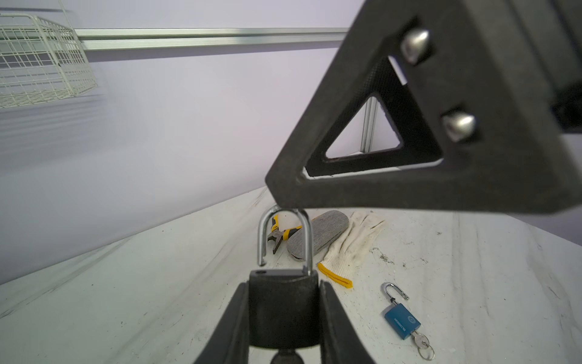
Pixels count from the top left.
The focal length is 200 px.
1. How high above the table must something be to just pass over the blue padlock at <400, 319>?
About 1.5 centimetres
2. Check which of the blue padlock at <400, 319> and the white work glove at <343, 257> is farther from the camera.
The white work glove
